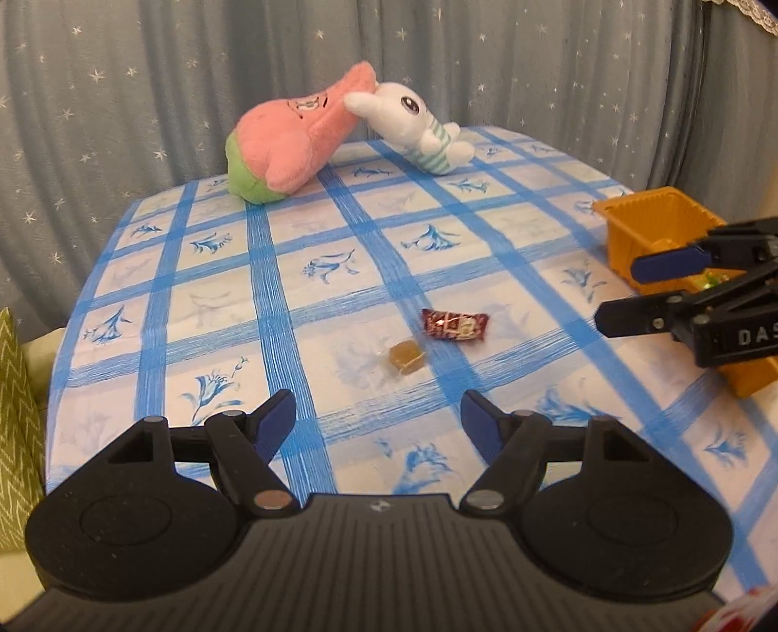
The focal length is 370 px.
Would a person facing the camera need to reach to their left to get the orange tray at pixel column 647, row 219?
Yes.

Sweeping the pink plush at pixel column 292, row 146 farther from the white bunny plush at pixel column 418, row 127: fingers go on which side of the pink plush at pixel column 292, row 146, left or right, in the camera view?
Right.

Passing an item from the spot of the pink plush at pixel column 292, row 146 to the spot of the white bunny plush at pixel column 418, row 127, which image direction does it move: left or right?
Right.

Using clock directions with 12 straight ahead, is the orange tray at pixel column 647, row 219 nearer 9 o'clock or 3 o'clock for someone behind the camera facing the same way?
3 o'clock.

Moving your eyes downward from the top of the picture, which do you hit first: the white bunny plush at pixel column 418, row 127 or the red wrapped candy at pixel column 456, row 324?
The white bunny plush.

